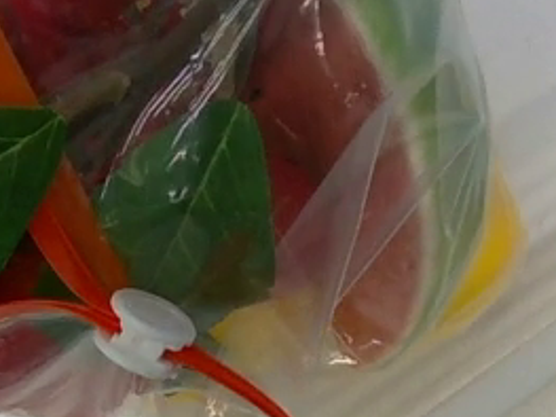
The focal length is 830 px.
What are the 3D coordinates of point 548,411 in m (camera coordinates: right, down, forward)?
(0.108, 0.081, 0.321)

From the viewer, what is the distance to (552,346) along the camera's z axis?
0.725 feet

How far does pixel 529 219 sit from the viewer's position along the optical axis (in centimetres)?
34.0

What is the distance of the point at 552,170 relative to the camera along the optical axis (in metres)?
0.346

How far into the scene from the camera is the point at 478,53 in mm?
351

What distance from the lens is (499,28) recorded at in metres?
0.355

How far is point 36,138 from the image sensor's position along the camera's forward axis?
12.5 centimetres

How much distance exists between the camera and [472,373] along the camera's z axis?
0.323 meters

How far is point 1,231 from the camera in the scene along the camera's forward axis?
5.01 inches

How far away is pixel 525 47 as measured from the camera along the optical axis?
1.166ft
